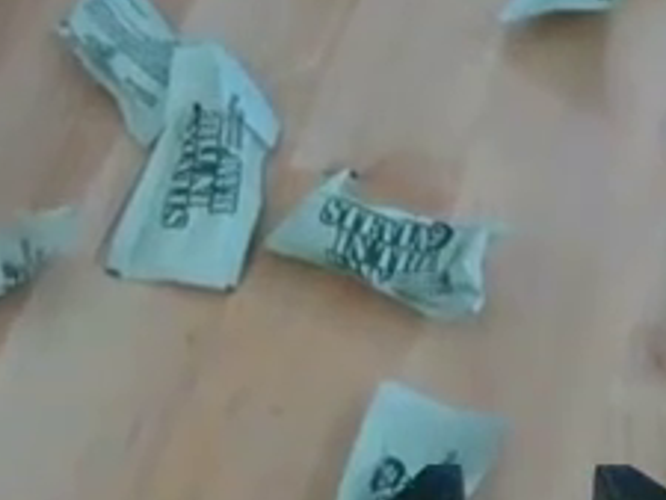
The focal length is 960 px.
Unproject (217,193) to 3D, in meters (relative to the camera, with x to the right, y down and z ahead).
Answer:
(-0.026, -0.012, 0.231)

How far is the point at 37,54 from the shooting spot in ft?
0.923

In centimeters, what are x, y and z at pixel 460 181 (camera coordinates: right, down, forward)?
(3.1, -1.6, 23.0)

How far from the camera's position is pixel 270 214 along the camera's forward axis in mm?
233

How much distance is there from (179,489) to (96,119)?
109 mm

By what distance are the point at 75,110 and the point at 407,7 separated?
0.300 ft

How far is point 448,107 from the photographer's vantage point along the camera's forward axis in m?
0.245

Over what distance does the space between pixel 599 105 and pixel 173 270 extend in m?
0.110

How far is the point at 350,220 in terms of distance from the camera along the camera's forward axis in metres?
0.212

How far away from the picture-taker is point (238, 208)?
0.228m

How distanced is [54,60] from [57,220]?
75mm

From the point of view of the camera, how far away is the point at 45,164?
10.05 inches

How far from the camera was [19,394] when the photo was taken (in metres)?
0.214

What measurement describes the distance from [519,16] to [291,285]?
3.75 inches

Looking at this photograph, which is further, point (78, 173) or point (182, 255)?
point (78, 173)

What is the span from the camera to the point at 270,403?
0.664 feet

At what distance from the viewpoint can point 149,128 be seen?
25.2 cm

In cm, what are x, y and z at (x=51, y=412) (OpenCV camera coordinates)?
(-5.8, 3.5, 21.0)

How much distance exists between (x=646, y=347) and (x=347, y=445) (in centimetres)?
6.5
